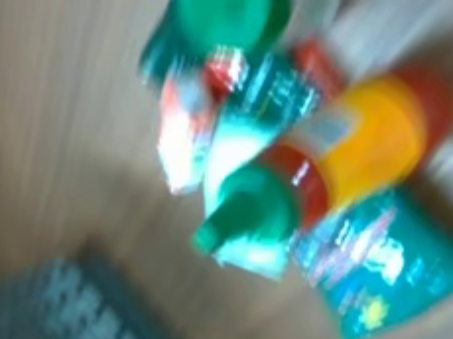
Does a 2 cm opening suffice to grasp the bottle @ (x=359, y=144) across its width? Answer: no
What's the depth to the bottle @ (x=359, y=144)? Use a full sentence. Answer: The bottle @ (x=359, y=144) lies at roughly 309 mm from the camera.
